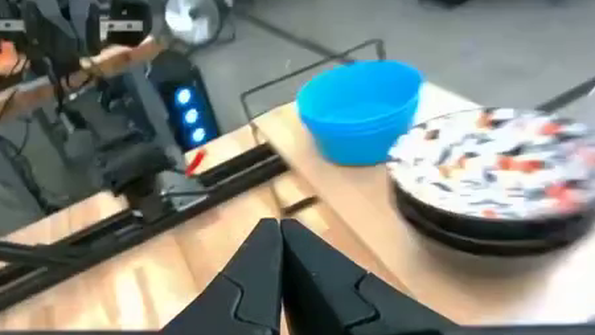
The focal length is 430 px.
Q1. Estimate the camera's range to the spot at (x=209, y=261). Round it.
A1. 56 centimeters

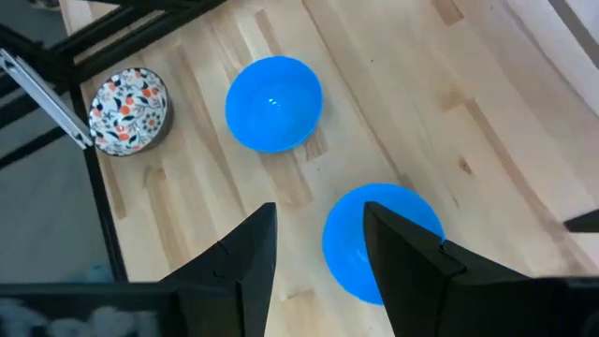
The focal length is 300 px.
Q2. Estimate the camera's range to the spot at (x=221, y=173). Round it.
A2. 41 centimeters

